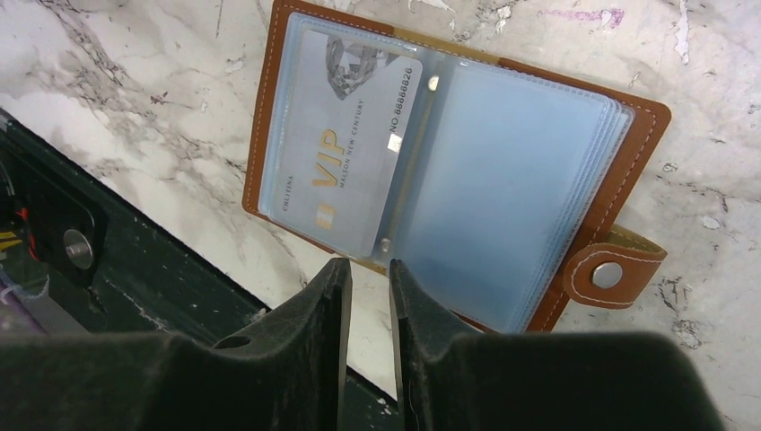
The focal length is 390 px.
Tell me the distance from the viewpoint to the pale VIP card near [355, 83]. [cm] 15.6
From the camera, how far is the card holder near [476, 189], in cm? 14.8
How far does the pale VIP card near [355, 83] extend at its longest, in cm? 8.9
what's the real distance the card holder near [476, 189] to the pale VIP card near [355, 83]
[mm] 64
